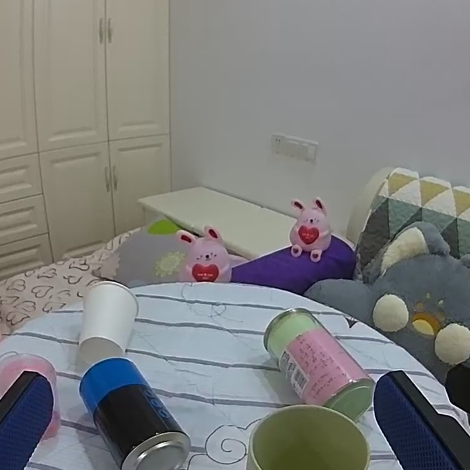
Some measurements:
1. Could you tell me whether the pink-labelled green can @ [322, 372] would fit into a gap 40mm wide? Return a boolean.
false
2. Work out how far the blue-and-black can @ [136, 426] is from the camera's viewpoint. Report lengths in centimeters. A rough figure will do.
about 29cm
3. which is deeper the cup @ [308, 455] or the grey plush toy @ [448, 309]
the grey plush toy
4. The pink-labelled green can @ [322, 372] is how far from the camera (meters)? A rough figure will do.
about 0.34m
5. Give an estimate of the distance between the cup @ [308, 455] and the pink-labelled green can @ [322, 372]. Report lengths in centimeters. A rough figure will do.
about 10cm
